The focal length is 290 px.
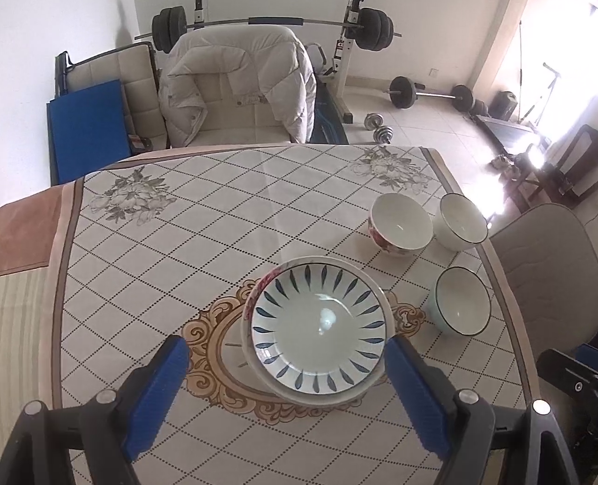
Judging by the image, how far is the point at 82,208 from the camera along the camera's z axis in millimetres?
428

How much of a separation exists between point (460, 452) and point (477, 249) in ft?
1.701

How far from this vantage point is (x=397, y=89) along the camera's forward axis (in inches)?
73.08

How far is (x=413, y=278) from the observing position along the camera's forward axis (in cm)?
42.3

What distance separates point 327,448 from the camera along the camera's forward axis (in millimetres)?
285

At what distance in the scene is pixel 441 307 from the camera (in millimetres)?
387

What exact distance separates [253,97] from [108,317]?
84.4 centimetres

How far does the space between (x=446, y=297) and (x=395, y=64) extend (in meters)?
2.234

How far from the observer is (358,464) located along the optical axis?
275 mm

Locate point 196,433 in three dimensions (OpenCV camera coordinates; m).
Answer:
(-0.124, 0.233, 0.277)

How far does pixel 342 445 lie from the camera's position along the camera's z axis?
0.944 feet

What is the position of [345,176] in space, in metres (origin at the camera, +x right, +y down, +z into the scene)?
(0.087, -0.123, 0.519)

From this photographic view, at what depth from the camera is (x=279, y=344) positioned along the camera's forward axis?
330 millimetres

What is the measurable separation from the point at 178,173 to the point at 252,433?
1.464 feet

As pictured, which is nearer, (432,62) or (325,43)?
(325,43)

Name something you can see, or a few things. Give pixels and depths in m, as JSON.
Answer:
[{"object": "patterned table", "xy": [199, 241], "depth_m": 0.417}]

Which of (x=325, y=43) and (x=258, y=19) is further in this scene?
(x=325, y=43)

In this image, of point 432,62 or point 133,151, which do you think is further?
point 432,62
